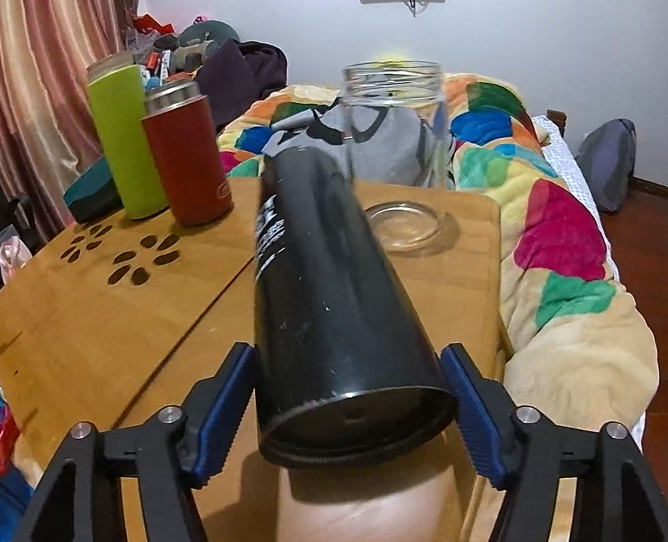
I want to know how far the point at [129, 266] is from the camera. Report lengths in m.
Around 0.243 m.
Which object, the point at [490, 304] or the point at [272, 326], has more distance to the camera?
The point at [490, 304].
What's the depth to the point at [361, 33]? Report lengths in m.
Around 1.364 m.
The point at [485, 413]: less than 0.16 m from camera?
Yes.
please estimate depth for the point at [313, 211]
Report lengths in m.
Around 0.139 m.
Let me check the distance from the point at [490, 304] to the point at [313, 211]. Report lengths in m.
Around 0.111 m.
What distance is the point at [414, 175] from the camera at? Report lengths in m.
Around 0.195 m.
